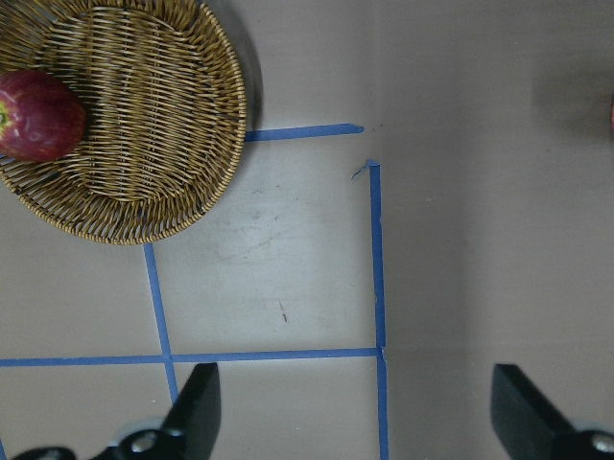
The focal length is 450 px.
The camera is separated from the spot at (x=310, y=287) by 0.469 m.
From the viewpoint of this photo, the spot at (x=277, y=121) is 0.423 m away.
Along the camera's viewing axis, the spot at (x=180, y=256) is 0.468 m out.
Going straight from the spot at (x=399, y=54) to the spot at (x=247, y=94) covers 0.142 m.
Along the camera's viewing axis, the spot at (x=399, y=54) is 0.399 m out.
